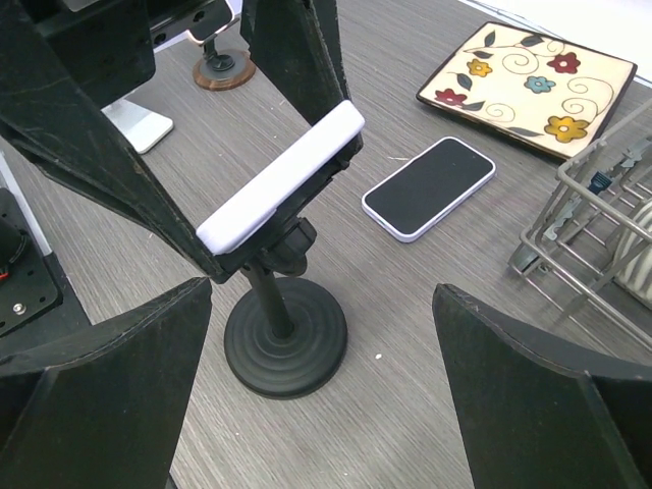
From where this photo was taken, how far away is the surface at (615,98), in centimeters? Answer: 47.6 cm
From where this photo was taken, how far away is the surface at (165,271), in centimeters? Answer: 41.3 cm
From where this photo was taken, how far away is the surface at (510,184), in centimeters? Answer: 44.3 cm
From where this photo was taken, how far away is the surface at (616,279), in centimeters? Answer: 30.8 cm
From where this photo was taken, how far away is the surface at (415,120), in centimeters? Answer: 50.6 cm
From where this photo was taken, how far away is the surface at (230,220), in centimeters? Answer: 12.7 cm
